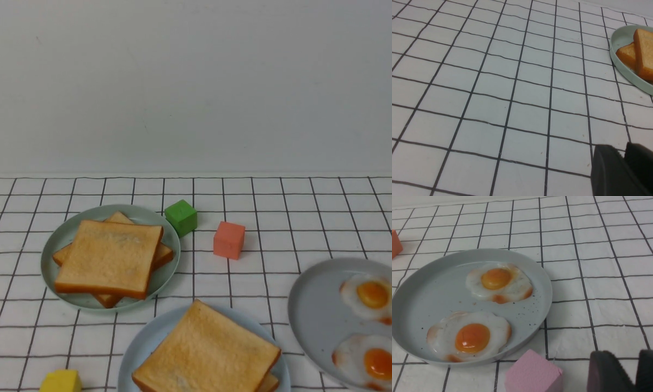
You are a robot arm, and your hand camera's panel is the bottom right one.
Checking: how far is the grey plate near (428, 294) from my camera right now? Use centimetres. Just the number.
35.8

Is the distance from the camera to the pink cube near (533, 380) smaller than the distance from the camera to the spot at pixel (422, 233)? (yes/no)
yes

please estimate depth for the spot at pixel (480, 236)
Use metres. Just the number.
0.459

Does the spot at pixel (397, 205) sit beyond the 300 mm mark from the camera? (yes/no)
yes

